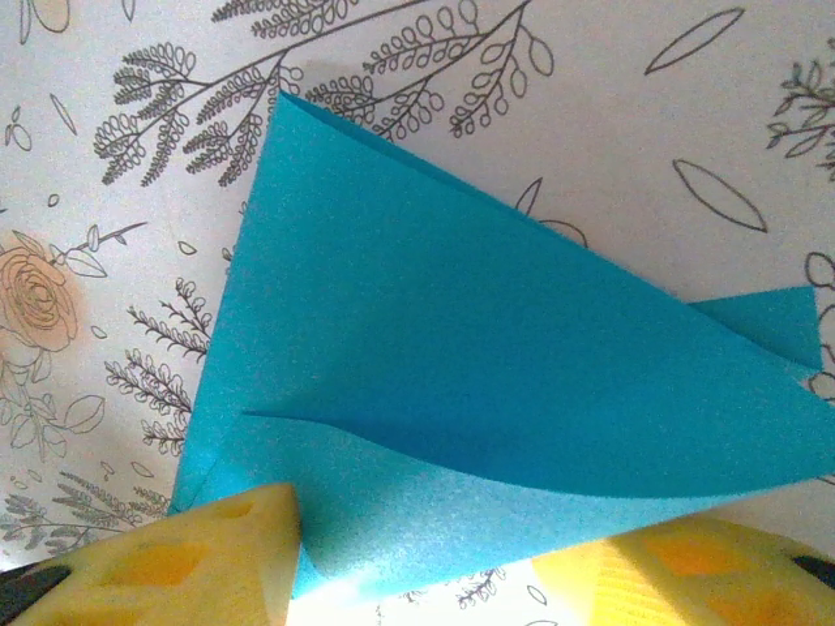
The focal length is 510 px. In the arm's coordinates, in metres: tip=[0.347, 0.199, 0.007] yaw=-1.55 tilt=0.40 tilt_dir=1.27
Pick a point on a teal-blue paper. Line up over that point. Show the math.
Teal-blue paper: at (401, 312)
Going straight down, the gripper lands at: (427, 506)
Offset right in the image ≈ -0.003 m
Offset up in the image ≈ 0.038 m
Image right, in the arm's axes = (cos(yaw), sin(yaw)) = (cos(-1.55), sin(-1.55)) = (0.021, -1.000)
Image up, in the arm's axes = (-sin(yaw), cos(yaw)) = (1.000, 0.021)
Move = offset right × image right + offset up × image up = -0.003 × (0.021, -1.000) + 0.038 × (1.000, 0.021) = (0.038, 0.004) m
Goal = tip + move = (0.347, 0.199) + (0.038, 0.004) = (0.385, 0.203) m
Length of the move = √(0.038² + 0.004²) = 0.038 m
Lined up to begin with (within 0.02 m)? 0.038 ≥ 0.02, so no
